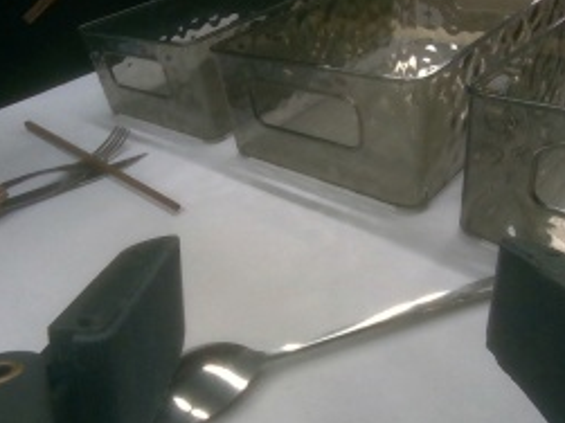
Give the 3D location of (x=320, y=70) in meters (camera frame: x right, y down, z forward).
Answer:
(0.020, -0.073, 0.258)

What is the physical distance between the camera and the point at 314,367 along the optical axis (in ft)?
0.646

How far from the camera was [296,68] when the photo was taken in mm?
269

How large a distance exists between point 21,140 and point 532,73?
15.94 inches

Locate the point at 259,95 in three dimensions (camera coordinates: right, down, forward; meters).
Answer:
(-0.014, -0.071, 0.304)

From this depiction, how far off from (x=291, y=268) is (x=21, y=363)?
18.8 centimetres

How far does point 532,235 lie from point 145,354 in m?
0.195

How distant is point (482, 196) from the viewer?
8.93 inches

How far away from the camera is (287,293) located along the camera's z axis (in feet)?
0.770

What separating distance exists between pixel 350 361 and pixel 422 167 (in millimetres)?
111

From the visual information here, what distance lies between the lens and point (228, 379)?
198mm

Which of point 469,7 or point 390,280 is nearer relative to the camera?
point 390,280

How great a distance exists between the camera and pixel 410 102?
0.233 m

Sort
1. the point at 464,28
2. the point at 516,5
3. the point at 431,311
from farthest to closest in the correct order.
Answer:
1. the point at 464,28
2. the point at 516,5
3. the point at 431,311

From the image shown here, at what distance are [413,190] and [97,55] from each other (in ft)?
0.983

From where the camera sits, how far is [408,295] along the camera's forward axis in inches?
8.70

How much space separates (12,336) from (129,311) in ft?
0.675

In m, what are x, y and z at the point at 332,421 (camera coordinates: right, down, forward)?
(0.018, 0.078, 0.176)

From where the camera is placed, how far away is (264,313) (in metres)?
0.226

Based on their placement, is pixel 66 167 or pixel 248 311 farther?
pixel 66 167

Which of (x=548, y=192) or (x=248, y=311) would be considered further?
(x=548, y=192)

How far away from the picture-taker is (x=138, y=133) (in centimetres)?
41.4

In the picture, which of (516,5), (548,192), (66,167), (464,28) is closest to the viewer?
(548,192)
